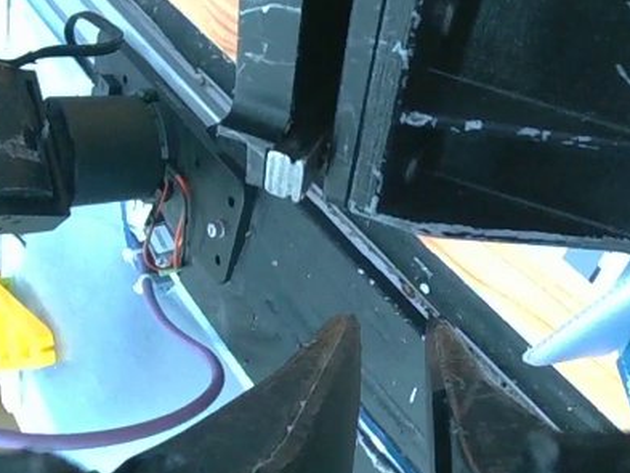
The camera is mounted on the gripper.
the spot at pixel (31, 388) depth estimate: 32 inches
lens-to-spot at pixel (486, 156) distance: 5 inches
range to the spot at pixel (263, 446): 3 inches
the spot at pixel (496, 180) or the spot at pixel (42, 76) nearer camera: the spot at pixel (496, 180)
